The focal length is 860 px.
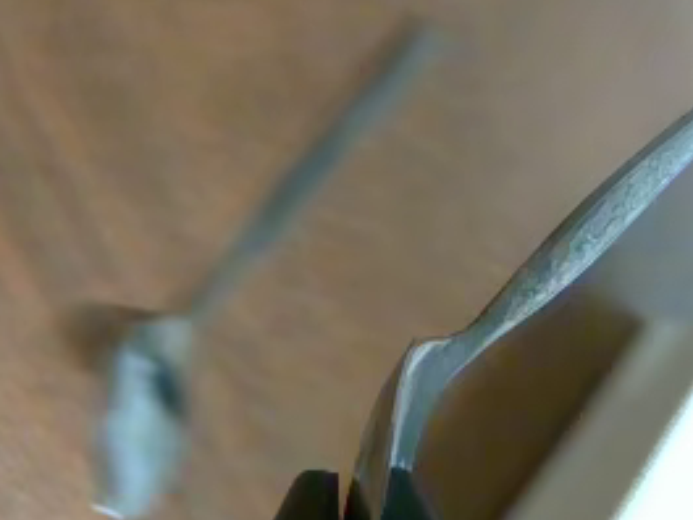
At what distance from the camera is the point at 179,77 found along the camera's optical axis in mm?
175

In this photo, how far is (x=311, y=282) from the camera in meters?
0.213

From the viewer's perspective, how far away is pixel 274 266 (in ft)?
0.667

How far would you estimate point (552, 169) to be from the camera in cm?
27.8

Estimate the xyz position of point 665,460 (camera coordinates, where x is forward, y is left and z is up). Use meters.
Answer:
(0.279, -0.104, -0.065)

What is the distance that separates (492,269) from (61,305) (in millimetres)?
140

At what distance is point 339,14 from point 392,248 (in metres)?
0.064

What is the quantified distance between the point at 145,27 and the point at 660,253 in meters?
0.247

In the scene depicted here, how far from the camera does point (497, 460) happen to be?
0.288m

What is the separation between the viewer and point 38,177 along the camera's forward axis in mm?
159

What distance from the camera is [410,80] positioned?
22.3cm

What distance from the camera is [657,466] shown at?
27.7 cm

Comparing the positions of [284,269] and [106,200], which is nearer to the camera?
[106,200]

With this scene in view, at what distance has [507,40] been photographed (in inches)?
9.78

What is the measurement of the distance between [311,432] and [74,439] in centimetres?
6.7

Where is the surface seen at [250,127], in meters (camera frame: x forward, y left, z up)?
(0.190, 0.021, 0.030)

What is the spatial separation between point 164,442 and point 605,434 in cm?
17.5

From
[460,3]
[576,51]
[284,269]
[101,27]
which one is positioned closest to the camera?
[101,27]

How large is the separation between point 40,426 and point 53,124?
0.193ft

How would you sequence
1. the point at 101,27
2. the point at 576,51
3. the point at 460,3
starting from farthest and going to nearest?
1. the point at 576,51
2. the point at 460,3
3. the point at 101,27

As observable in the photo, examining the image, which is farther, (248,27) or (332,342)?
(332,342)

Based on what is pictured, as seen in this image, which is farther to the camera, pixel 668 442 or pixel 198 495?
pixel 668 442

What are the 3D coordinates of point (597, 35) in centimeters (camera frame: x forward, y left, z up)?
(28.2, -8.5, 7.6)
